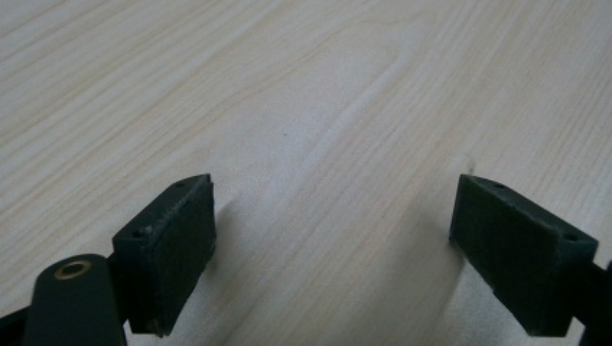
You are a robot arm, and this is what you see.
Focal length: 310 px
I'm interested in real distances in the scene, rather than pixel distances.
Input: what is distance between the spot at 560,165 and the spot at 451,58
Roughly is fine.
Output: Roughly 6 centimeters.
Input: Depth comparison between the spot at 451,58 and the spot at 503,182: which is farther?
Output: Farther: the spot at 451,58
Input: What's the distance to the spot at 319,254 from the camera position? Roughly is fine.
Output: It's roughly 10 centimeters from the lens.
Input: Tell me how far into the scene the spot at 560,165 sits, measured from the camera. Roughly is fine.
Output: About 11 centimeters from the camera.
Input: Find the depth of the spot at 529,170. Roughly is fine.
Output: The camera is 11 centimeters from the spot at 529,170.
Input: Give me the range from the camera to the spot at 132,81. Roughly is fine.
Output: 13 centimeters.
